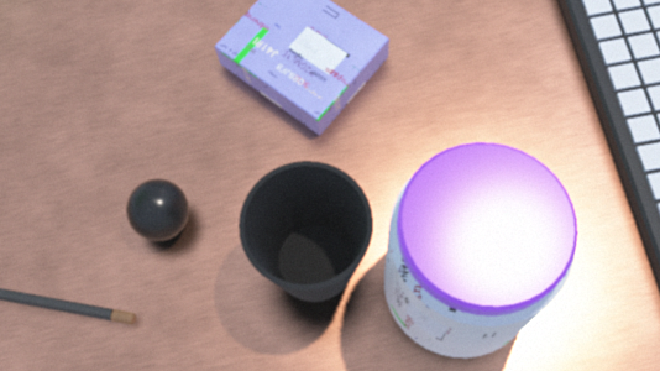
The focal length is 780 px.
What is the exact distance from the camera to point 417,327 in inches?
17.14

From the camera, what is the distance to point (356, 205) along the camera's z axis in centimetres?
44.1

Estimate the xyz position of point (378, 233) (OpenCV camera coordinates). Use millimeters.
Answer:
(31, 30, 504)

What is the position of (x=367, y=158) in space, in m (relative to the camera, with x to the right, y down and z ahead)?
(0.025, -0.018, 0.522)

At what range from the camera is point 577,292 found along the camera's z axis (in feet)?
1.596

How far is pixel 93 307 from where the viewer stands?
48.8 cm

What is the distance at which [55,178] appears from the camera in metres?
0.526

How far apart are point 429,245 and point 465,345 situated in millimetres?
89

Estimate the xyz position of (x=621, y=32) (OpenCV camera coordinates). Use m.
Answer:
(0.192, -0.101, 0.527)

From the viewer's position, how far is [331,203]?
46.8 centimetres

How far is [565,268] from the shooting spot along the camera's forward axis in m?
0.361

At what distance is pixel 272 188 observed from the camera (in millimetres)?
444

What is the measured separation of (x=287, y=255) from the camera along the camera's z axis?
1.631 feet

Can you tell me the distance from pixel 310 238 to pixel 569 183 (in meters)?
0.169
